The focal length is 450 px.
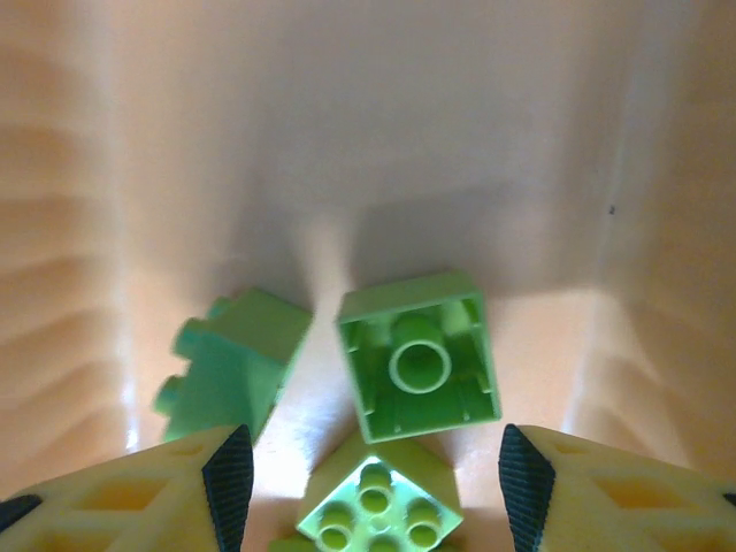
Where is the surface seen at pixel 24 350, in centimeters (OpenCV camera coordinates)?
(-8.0, 1.6, 10.3)

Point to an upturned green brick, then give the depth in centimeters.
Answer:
(420,368), 10.5 centimeters

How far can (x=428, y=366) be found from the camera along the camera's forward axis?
105 mm

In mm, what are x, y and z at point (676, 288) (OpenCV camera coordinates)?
(69, 2, 101)

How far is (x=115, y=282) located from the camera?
12.1 centimetres

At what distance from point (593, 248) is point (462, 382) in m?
0.048

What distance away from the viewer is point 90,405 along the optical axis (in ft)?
0.408

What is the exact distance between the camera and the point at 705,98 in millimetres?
93

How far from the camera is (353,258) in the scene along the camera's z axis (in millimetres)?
118

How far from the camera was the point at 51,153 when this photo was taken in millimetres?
103

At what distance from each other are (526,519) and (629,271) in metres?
0.066

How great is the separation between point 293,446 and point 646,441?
9.4 cm

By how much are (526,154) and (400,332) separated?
2.08 inches

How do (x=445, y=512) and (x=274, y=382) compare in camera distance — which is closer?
(x=274, y=382)

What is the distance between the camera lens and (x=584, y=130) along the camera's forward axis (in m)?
0.106

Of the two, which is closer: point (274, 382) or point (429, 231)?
point (274, 382)

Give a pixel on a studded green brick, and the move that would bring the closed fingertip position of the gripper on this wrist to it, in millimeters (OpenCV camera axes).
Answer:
(374,506), offset (0, 22, 20)

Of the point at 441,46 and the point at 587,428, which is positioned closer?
the point at 441,46

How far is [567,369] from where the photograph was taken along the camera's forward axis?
0.401 feet
